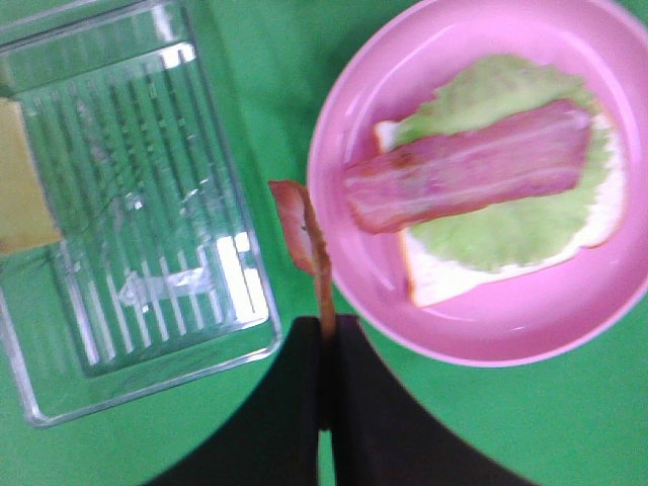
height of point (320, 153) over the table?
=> 25 mm
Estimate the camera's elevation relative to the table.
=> 303 mm
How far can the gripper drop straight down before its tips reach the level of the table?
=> 185 mm
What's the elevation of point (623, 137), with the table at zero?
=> 16 mm
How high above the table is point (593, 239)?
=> 24 mm
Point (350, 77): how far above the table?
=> 30 mm
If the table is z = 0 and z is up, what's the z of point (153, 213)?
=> 0 mm
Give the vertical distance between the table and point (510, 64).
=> 27 mm
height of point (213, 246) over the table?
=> 0 mm
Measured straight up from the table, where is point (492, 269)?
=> 27 mm
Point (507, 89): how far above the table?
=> 28 mm
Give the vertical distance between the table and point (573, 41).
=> 17 mm
